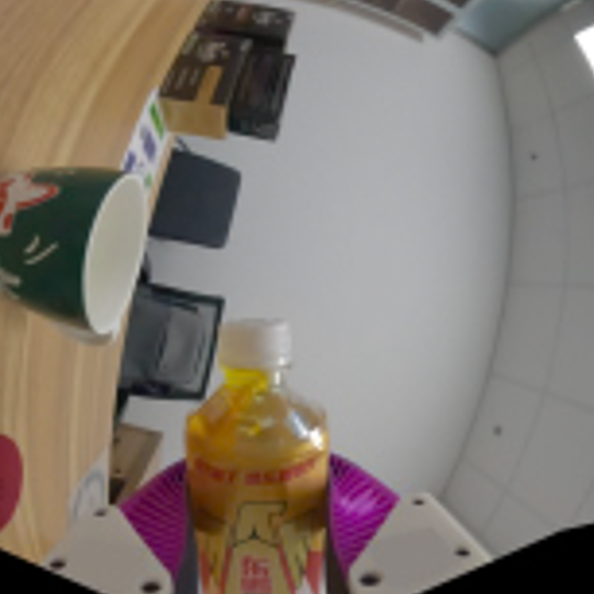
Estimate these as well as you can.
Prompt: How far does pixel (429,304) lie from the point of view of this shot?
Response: 176.8 cm.

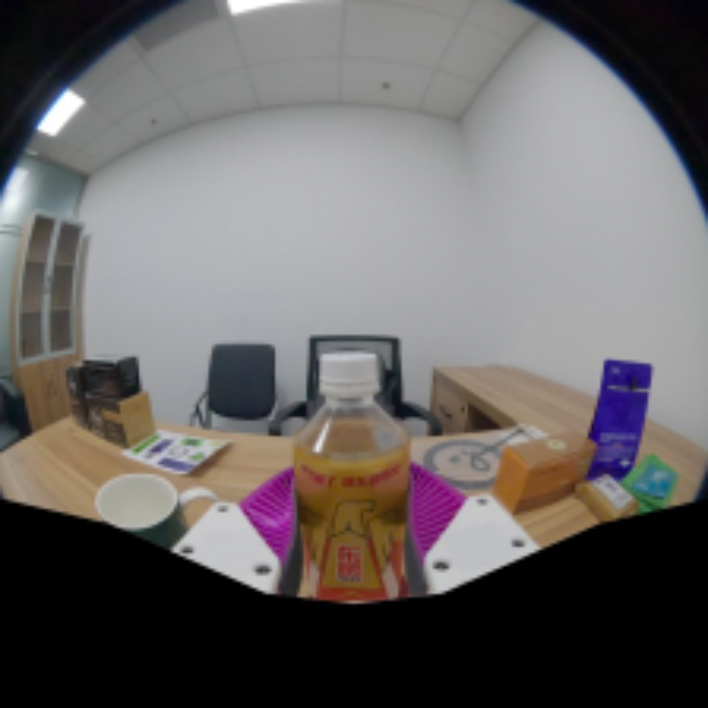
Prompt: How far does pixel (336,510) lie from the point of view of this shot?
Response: 9.6 cm.

